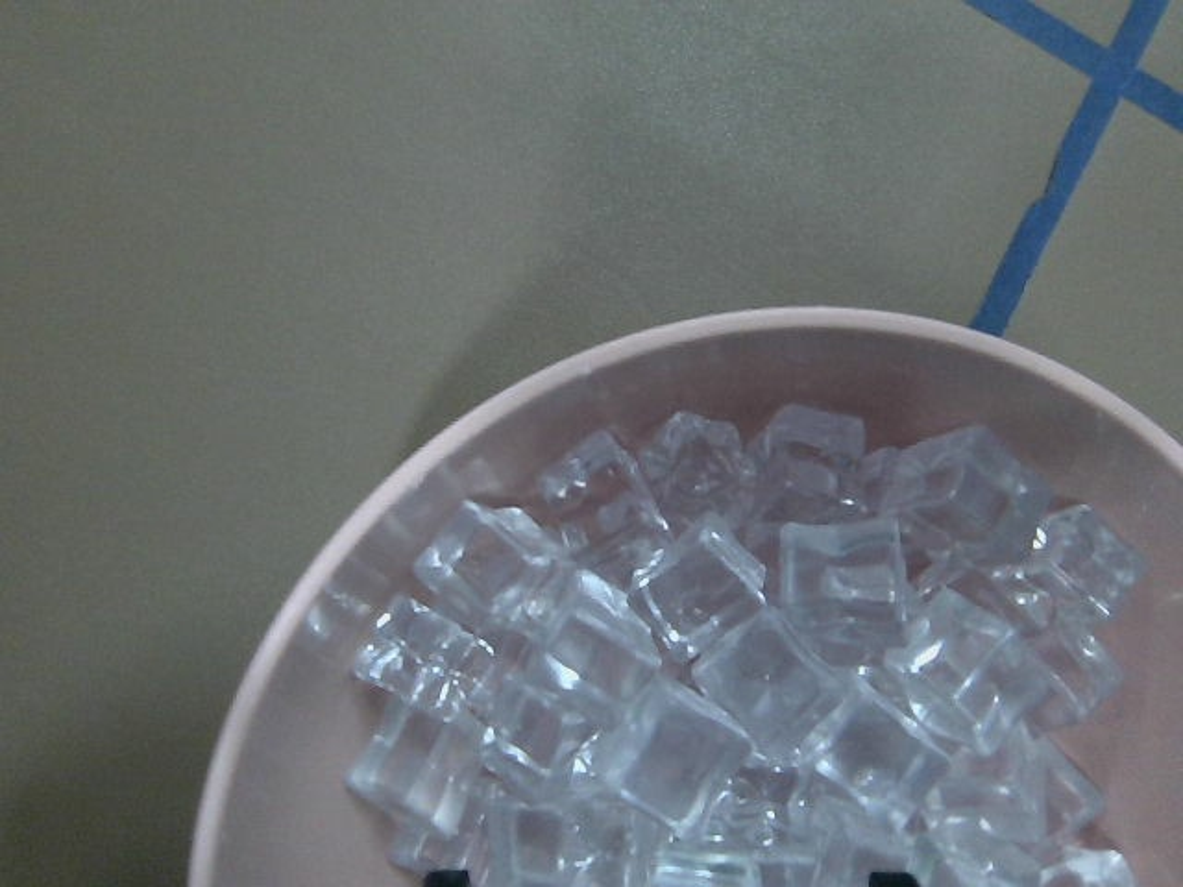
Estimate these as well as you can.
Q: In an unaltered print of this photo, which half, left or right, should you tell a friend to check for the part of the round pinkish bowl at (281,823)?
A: left
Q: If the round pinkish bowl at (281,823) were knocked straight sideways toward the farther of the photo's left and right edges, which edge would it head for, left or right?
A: right
